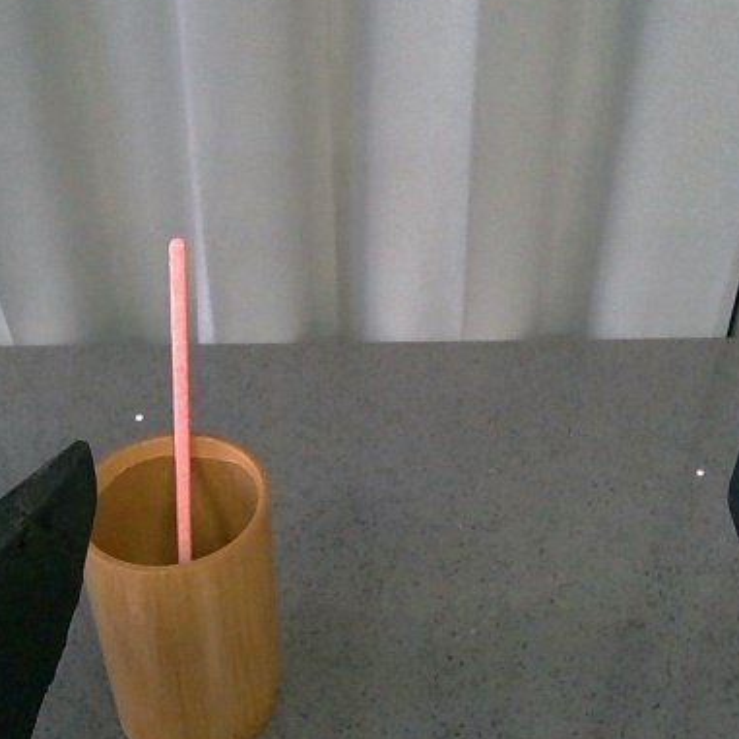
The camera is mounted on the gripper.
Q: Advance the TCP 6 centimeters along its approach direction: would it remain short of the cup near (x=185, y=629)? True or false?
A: true
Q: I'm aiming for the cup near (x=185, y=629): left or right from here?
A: left
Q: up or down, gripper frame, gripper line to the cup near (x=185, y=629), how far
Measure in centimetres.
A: 19.3 down
